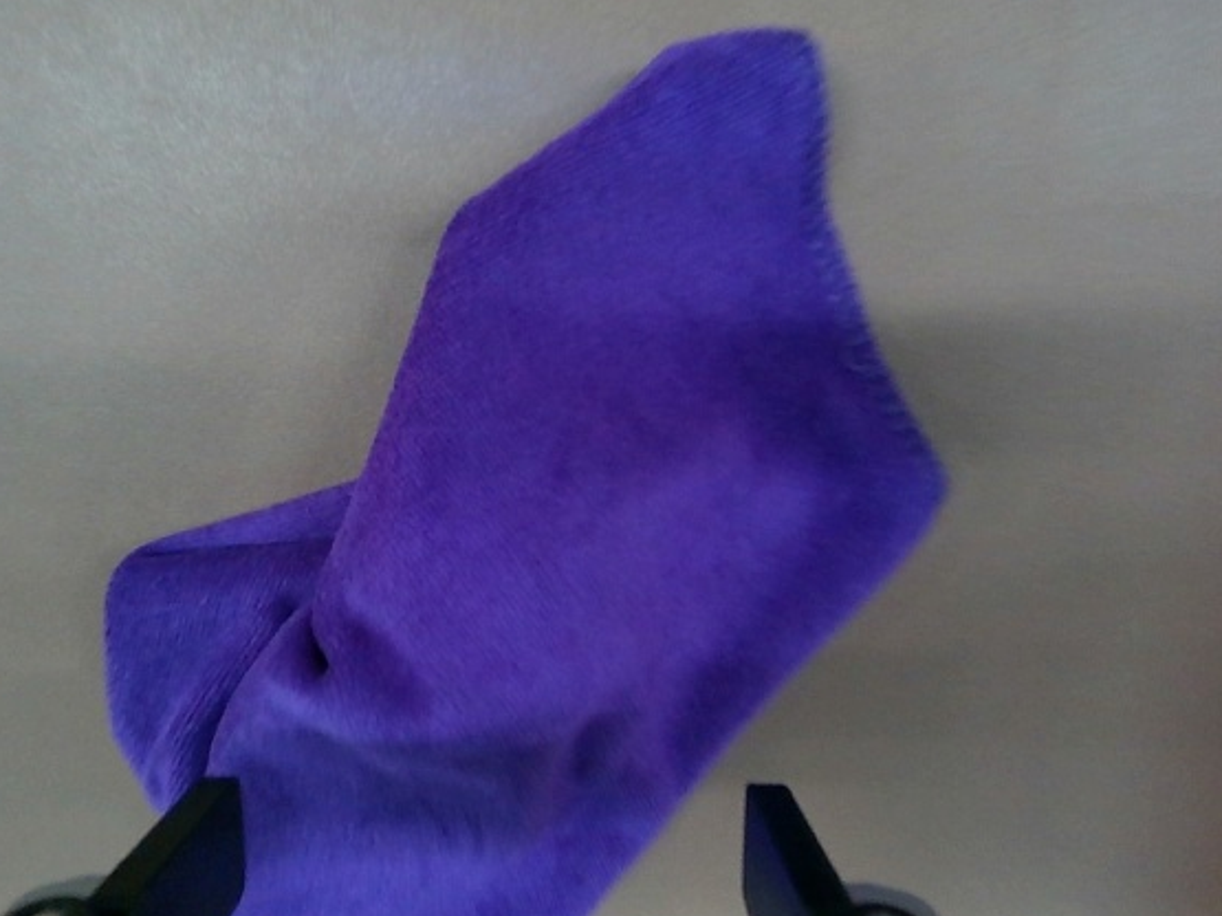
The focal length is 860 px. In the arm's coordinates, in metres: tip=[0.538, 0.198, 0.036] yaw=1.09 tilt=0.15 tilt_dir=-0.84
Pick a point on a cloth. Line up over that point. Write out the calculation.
Cloth: at (461, 663)
Spot straight below the gripper: (507, 766)
Gap right in the picture ≈ -0.007 m
Gap up in the picture ≈ 0.027 m
Picture right, in the arm's axes = (cos(yaw), sin(yaw)) = (cos(1.09), sin(1.09)) = (0.462, 0.887)
Picture up, in the arm's axes = (-sin(yaw), cos(yaw)) = (-0.887, 0.462)
Move = gap right × picture right + gap up × picture up = -0.007 × (0.462, 0.887) + 0.027 × (-0.887, 0.462) = (-0.027, 0.006) m
New position = tip + move = (0.538, 0.198) + (-0.027, 0.006) = (0.511, 0.204) m
Length of the move = √((-0.027)² + 0.006²) = 0.028 m
Lined up to begin with (within 0.02 m)? 0.028 ≥ 0.02, so no
